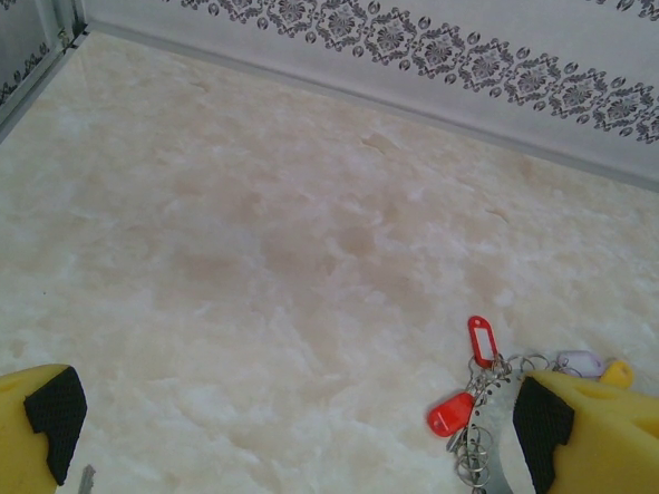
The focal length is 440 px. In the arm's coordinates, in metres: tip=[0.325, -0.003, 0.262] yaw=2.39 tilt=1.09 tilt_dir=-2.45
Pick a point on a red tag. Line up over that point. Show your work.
Red tag: at (447, 418)
Spot straight below the gripper: (212, 490)
Error right in the picture ≈ 0.178 m
Error up in the picture ≈ 0.053 m
Picture right, in the arm's axes = (cos(yaw), sin(yaw)) = (cos(2.39), sin(2.39)) = (-0.731, 0.683)
Picture up, in the arm's axes = (-sin(yaw), cos(yaw)) = (-0.683, -0.731)
Move = error right × picture right + error up × picture up = 0.178 × (-0.731, 0.683) + 0.053 × (-0.683, -0.731) = (-0.166, 0.083) m
Goal = tip + move = (0.325, -0.003) + (-0.166, 0.083) = (0.159, 0.080) m
Length of the move = √((-0.166)² + 0.083²) = 0.186 m
Lined up already (within 0.02 m)? 0.186 ≥ 0.02, so no
